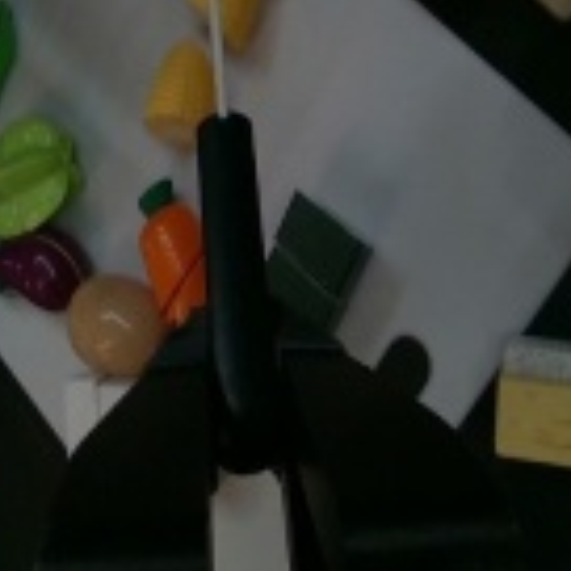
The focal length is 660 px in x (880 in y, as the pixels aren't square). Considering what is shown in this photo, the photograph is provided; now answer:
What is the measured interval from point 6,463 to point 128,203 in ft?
0.51

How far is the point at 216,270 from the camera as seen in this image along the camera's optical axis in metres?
0.12

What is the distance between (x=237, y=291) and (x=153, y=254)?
0.753 feet

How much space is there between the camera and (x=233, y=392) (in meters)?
0.11

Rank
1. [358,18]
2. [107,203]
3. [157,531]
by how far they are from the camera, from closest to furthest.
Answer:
[157,531]
[358,18]
[107,203]

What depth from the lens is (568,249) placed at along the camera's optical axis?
311 mm

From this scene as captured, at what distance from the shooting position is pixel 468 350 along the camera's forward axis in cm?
32.6

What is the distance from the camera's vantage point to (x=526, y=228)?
31.6cm

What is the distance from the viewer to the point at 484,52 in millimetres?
319

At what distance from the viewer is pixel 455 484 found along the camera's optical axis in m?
0.08

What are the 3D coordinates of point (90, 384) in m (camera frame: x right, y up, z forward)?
(-0.106, -0.040, 0.348)

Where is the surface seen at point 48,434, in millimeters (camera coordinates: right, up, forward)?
(-149, -71, 403)

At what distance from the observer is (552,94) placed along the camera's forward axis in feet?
1.02

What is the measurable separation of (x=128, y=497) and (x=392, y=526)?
3.1cm

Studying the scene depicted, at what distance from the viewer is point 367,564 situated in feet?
0.25

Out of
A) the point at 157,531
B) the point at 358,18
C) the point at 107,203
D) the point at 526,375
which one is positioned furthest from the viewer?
the point at 107,203

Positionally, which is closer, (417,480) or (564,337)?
(417,480)

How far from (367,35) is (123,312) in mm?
165

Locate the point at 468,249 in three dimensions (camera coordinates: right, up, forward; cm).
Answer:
(8.5, 1.3, 32.4)

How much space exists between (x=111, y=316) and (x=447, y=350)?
17.1 centimetres

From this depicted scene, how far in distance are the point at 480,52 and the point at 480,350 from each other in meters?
0.10

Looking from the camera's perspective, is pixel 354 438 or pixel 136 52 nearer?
pixel 354 438

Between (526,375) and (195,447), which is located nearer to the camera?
(195,447)
